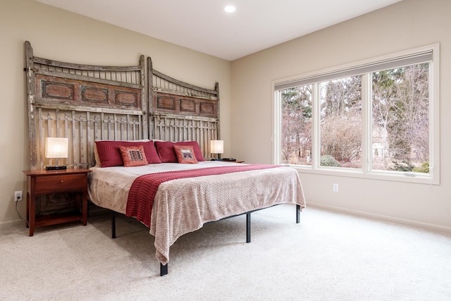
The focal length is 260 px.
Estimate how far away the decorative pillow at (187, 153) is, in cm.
382.6
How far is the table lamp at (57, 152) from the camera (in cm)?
293.9
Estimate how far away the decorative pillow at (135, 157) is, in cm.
328.3
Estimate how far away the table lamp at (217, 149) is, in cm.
470.7
